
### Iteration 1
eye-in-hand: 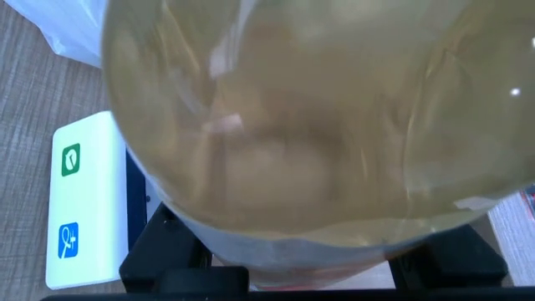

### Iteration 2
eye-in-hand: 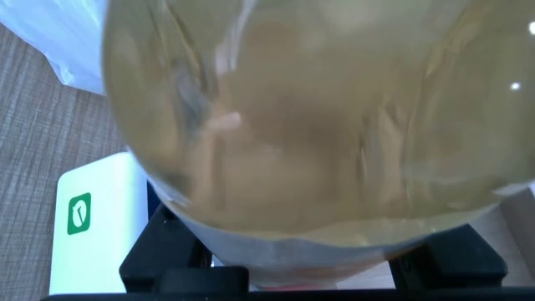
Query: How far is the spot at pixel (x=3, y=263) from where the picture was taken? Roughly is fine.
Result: 114mm
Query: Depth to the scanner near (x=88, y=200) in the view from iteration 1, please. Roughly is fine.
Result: 134mm
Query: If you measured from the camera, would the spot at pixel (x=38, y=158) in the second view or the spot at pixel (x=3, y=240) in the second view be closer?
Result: the spot at pixel (x=3, y=240) in the second view
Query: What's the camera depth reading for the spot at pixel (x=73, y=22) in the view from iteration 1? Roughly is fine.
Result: 150mm
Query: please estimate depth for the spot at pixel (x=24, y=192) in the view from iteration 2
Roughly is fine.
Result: 127mm
